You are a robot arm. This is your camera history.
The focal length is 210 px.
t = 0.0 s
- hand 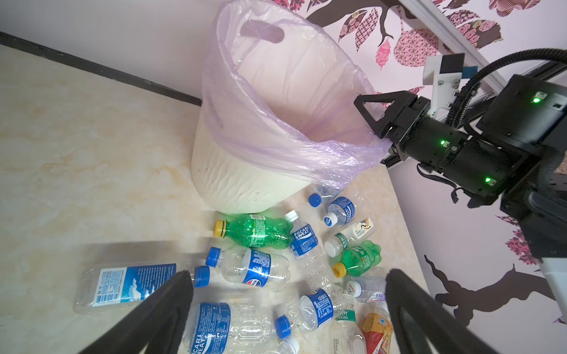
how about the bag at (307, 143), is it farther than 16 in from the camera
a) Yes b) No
b

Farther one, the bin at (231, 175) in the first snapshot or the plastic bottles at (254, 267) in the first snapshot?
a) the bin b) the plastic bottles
b

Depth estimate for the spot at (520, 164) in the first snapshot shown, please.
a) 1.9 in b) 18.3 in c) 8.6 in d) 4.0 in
c

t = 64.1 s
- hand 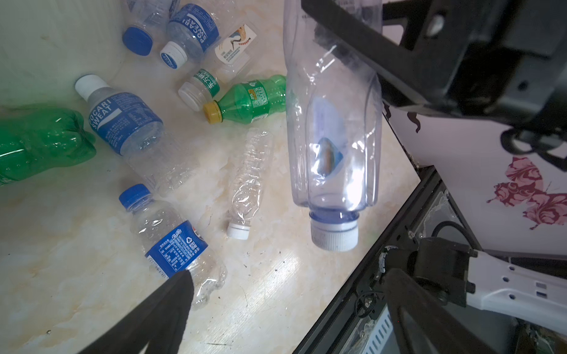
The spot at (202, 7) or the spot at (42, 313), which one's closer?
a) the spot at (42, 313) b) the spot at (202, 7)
a

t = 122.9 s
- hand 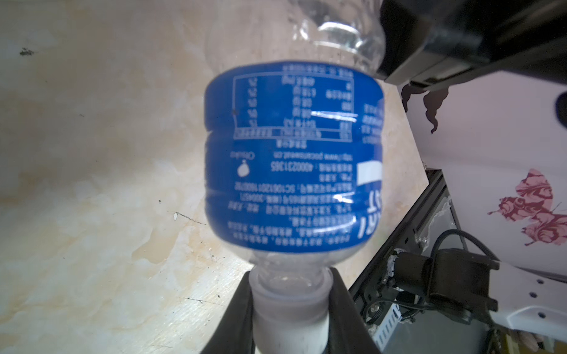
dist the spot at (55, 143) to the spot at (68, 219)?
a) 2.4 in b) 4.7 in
a

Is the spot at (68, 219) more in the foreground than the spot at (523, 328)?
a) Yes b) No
a

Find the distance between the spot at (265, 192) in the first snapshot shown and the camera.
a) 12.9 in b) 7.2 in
a

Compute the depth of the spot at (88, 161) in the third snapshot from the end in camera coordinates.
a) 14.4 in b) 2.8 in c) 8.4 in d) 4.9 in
a

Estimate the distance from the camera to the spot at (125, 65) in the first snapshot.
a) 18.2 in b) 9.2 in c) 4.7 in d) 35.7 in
a

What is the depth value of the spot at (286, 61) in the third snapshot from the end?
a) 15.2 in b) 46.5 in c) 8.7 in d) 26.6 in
a

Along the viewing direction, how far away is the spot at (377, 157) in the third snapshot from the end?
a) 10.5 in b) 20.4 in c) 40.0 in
a

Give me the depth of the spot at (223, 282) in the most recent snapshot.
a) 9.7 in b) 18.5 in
a

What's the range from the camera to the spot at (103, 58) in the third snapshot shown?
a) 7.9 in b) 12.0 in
a

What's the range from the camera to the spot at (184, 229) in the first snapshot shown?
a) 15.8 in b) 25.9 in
a

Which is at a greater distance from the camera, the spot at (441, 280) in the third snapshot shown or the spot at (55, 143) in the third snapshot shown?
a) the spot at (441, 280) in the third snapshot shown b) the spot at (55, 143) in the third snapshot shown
a

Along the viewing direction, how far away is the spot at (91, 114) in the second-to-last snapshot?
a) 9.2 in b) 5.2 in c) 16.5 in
a

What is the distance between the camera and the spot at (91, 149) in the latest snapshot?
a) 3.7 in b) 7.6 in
b

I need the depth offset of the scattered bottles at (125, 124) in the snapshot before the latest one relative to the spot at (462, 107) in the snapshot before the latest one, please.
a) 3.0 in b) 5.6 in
b

